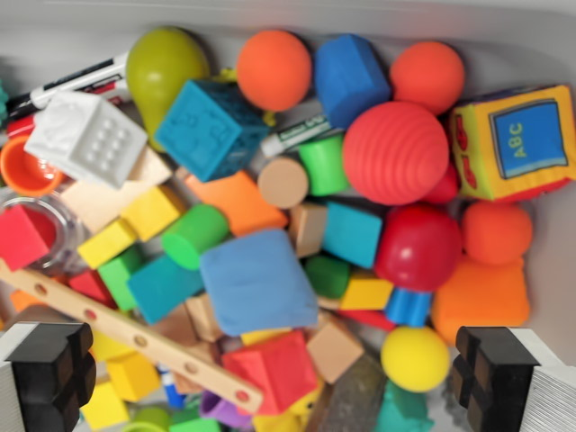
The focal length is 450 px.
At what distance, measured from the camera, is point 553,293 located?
0.41 m

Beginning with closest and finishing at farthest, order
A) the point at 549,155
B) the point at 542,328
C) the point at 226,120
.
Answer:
1. the point at 226,120
2. the point at 549,155
3. the point at 542,328

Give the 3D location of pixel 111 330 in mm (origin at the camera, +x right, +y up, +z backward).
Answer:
(-159, -98, -398)

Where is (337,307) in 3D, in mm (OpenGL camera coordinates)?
(41, -85, -432)

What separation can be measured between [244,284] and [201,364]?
0.09 meters

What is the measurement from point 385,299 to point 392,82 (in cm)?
19.1

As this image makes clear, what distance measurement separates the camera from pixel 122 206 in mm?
403

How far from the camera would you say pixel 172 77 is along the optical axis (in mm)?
344

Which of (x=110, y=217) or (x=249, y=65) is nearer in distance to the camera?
(x=249, y=65)

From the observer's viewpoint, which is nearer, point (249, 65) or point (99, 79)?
point (249, 65)

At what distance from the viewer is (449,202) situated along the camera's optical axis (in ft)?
1.43

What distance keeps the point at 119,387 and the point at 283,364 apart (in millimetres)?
163

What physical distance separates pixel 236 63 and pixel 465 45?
195 mm

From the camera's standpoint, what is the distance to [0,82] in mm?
393

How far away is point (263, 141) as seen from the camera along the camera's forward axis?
401 millimetres

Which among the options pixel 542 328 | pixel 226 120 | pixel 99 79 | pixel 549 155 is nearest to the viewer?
pixel 226 120

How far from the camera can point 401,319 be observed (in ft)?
1.41

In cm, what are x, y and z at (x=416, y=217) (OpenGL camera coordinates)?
(10.1, 0.0, -38.0)

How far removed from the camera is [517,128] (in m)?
0.35

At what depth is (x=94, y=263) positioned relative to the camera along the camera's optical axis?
394mm

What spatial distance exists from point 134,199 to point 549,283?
0.38 metres

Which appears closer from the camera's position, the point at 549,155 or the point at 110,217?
the point at 549,155

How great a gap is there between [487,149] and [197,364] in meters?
0.29
